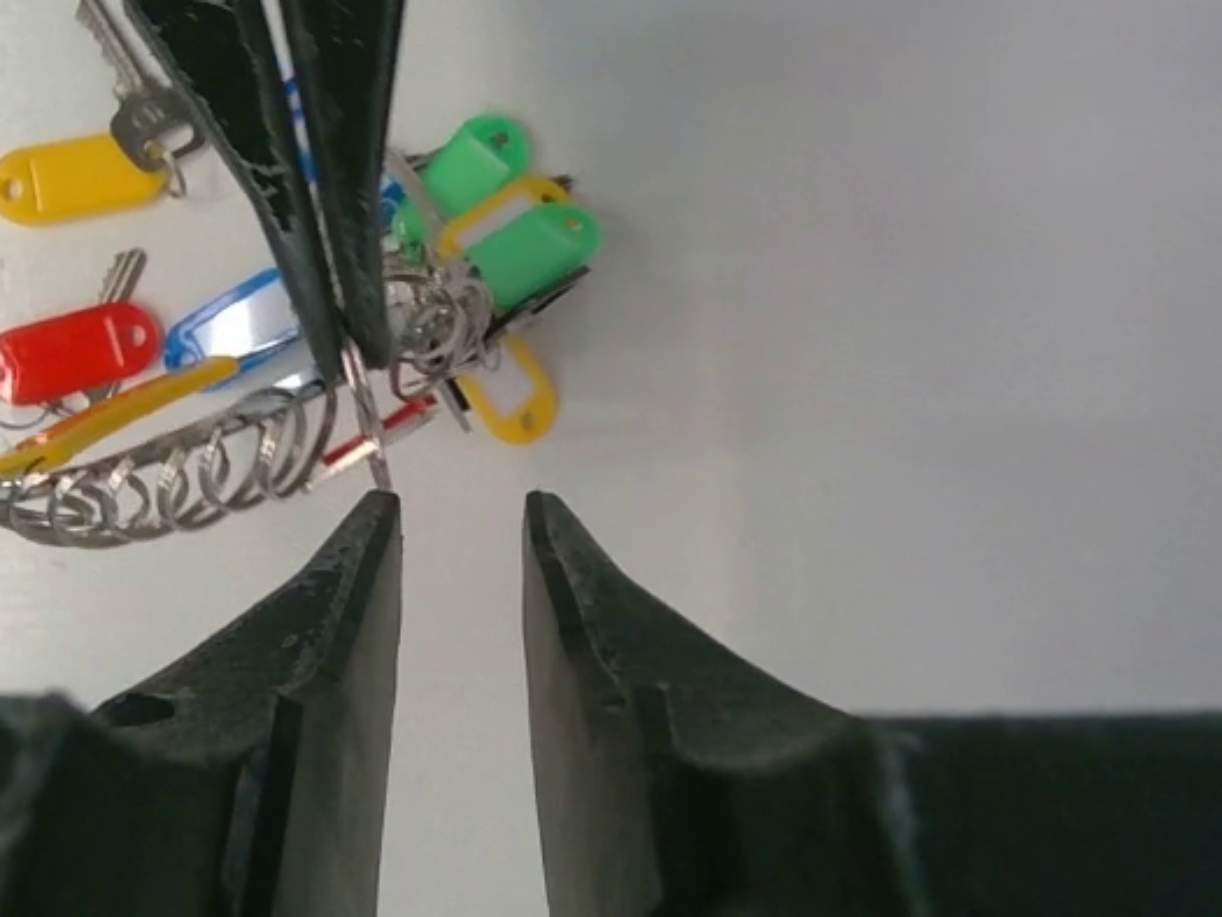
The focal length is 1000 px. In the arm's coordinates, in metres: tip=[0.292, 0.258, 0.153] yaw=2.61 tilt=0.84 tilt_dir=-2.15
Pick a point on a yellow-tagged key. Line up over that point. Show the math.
Yellow-tagged key: at (68, 178)
Going straight down, the gripper lands at: (436, 429)
Error right in the image ≈ -0.103 m
Error up in the image ≈ 0.071 m
Image right, in the arm's axes = (cos(yaw), sin(yaw)) = (cos(2.61), sin(2.61)) = (-0.862, 0.507)
Image up, in the arm's axes = (-sin(yaw), cos(yaw)) = (-0.507, -0.862)
Move = error right × image right + error up × image up = -0.103 × (-0.862, 0.507) + 0.071 × (-0.507, -0.862) = (0.053, -0.113) m
Target = tip + move = (0.292, 0.258) + (0.053, -0.113) = (0.345, 0.145) m
Distance to move = √(0.053² + (-0.113)²) = 0.125 m
Lined up already (within 0.02 m)? 0.125 ≥ 0.02, so no
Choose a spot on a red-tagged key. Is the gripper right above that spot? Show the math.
Red-tagged key: at (68, 352)
Going straight down, the gripper lands at: (436, 429)
Error right in the image ≈ -0.104 m
Error up in the image ≈ 0.023 m
Image right, in the arm's axes = (cos(yaw), sin(yaw)) = (cos(2.61), sin(2.61)) = (-0.862, 0.507)
Image up, in the arm's axes = (-sin(yaw), cos(yaw)) = (-0.507, -0.862)
Move = error right × image right + error up × image up = -0.104 × (-0.862, 0.507) + 0.023 × (-0.507, -0.862) = (0.078, -0.073) m
Target = tip + move = (0.292, 0.258) + (0.078, -0.073) = (0.370, 0.185) m
Distance to move = √(0.078² + (-0.073)²) = 0.107 m
Lined up (within 0.02 m)? 0.107 ≥ 0.02, so no
